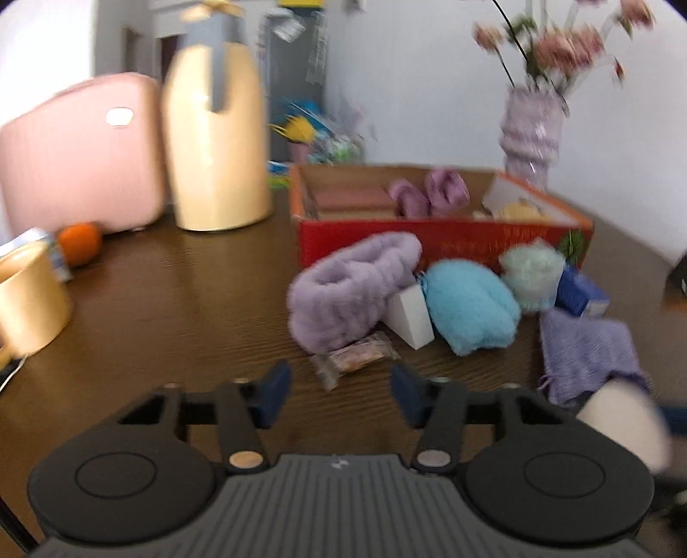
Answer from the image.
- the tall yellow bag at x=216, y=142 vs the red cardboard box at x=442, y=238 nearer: red cardboard box
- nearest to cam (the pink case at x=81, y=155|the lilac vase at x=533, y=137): pink case
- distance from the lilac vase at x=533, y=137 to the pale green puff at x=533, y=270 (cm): 43.4
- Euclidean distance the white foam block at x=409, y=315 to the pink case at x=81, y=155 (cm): 45.3
